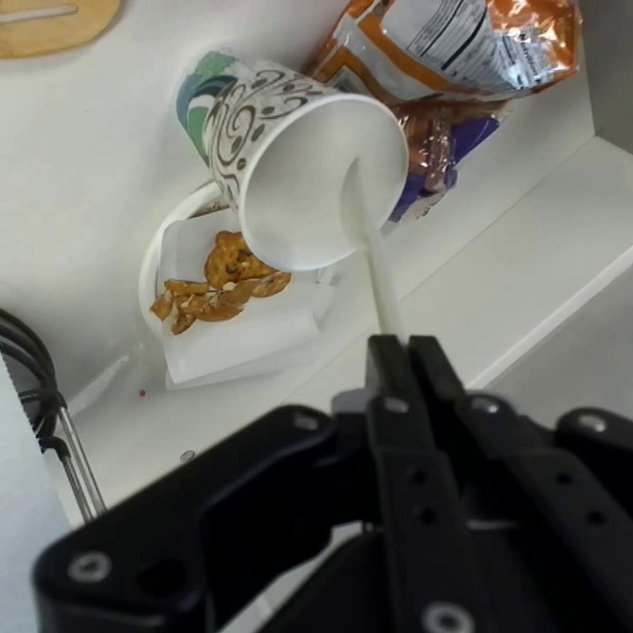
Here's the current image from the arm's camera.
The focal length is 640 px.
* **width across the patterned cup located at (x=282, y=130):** 8cm.
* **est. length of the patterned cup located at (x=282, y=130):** 11cm.
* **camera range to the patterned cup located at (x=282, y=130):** 26cm.
